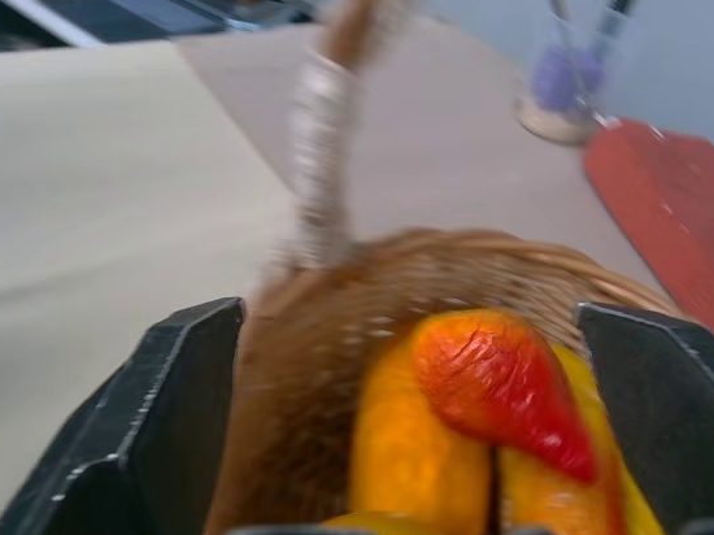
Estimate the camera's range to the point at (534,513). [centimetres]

About 18.7 centimetres

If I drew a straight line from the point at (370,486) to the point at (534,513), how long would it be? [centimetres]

About 6.1 centimetres

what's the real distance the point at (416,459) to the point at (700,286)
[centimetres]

About 26.3 centimetres

